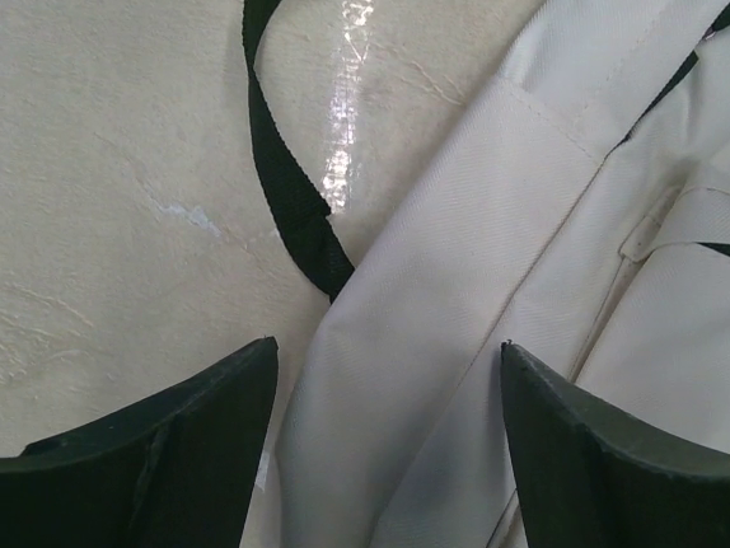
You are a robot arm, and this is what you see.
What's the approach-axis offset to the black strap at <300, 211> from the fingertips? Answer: Around 5.3 centimeters to go.
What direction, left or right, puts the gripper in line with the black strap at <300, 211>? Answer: Hmm, left.
